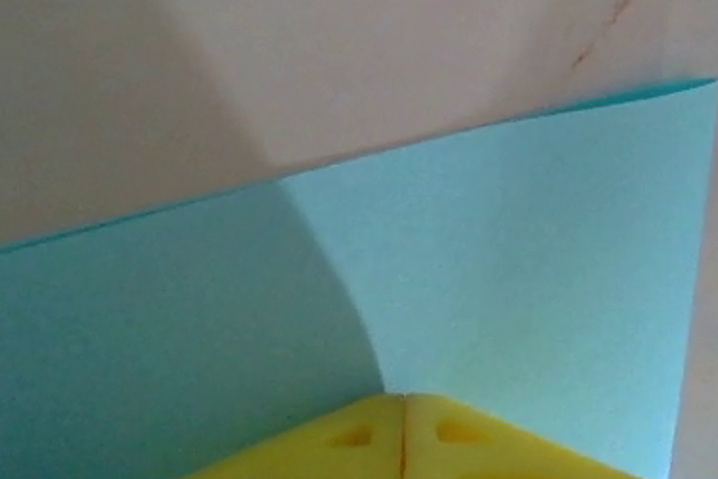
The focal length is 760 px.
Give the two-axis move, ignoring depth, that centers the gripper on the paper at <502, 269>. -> right 1.2cm and up 1.7cm
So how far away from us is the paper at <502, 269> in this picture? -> 9.6cm
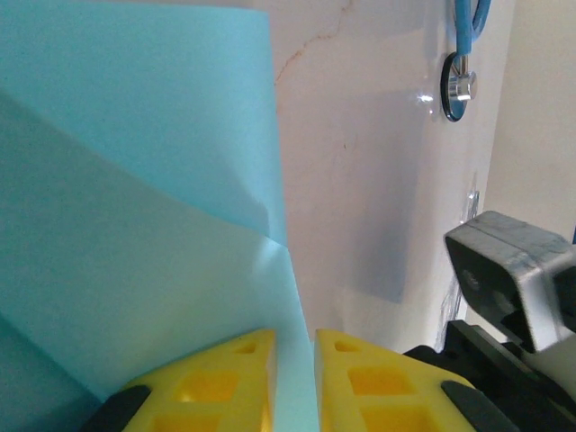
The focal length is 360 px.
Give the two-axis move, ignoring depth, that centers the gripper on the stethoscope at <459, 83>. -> right 11.0cm and up 5.0cm
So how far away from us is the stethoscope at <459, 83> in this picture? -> 23.2cm
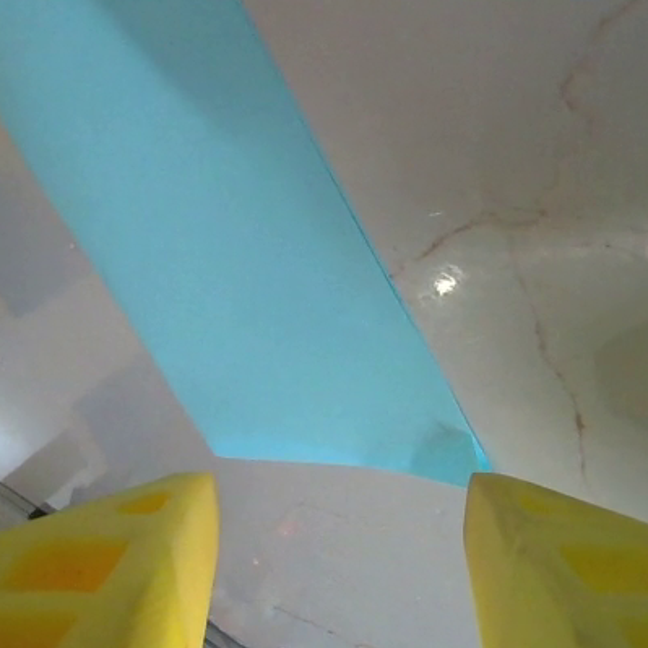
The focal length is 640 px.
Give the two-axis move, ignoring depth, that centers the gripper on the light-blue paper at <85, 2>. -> left 4.7cm and up 6.5cm
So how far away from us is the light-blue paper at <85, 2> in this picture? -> 11.5cm
